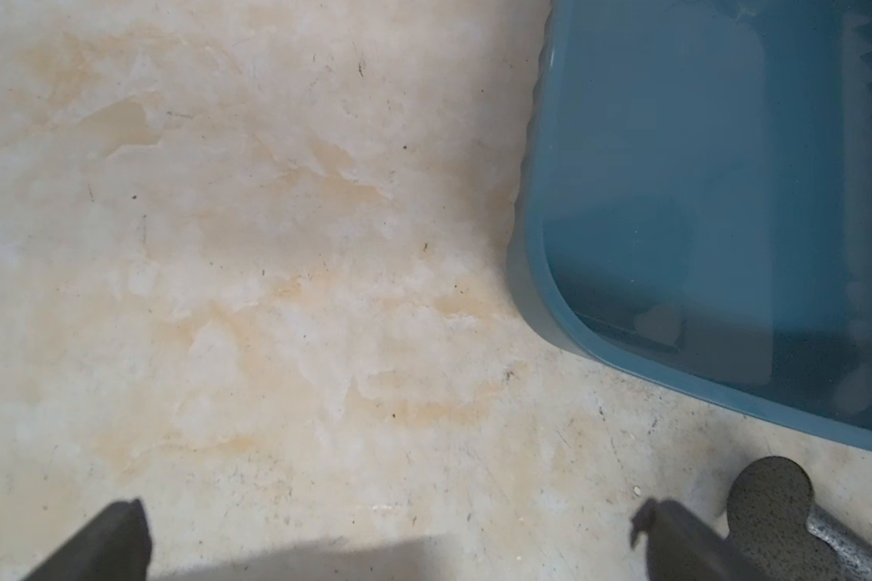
The separation between the fingertips and the teal box at 783,135 measures 35.3 cm.
